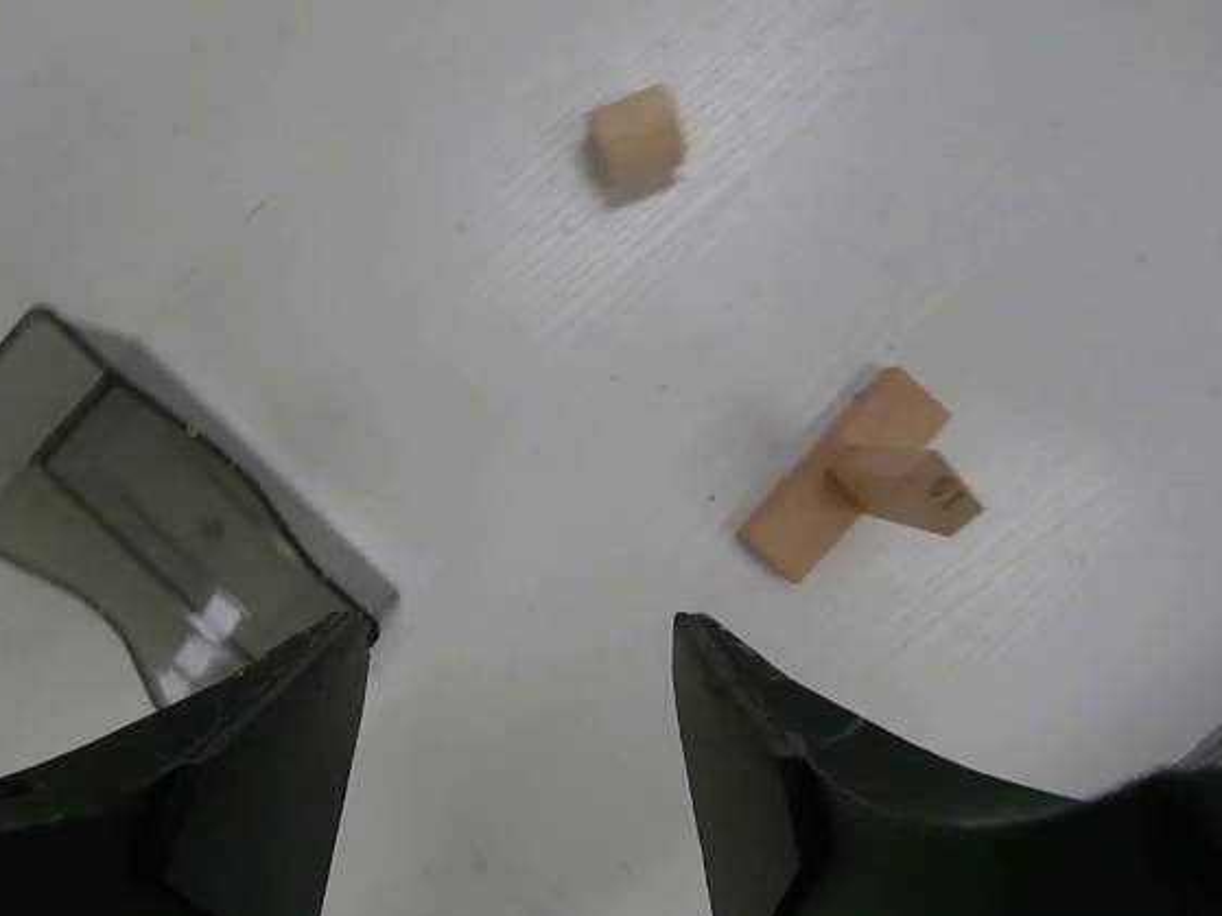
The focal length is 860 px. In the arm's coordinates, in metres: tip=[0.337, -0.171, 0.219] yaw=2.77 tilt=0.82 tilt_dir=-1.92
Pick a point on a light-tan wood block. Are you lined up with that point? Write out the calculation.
Light-tan wood block: pixel (906, 486)
Spot straight below the gripper: (546, 541)
Gap right in the picture ≈ 0.115 m
Gap up in the picture ≈ 0.022 m
Picture right, in the arm's axes = (cos(yaw), sin(yaw)) = (cos(2.77), sin(2.77)) = (-0.932, 0.363)
Picture up, in the arm's axes = (-sin(yaw), cos(yaw)) = (-0.363, -0.932)
Move = gap right × picture right + gap up × picture up = 0.115 × (-0.932, 0.363) + 0.022 × (-0.363, -0.932) = (-0.115, 0.021) m
Target = tip + move = (0.337, -0.171) + (-0.115, 0.021) = (0.222, -0.150) m
Length of the move = √((-0.115)² + 0.021²) = 0.117 m
Lined up (within 0.02 m)? 0.117 ≥ 0.02, so no
